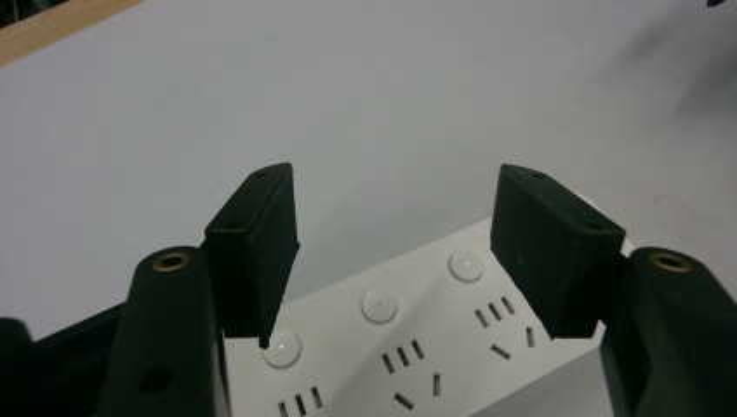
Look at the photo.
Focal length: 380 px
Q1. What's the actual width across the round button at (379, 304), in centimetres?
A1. 1.4 cm

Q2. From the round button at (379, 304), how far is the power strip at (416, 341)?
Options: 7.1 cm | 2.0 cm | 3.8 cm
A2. 2.0 cm

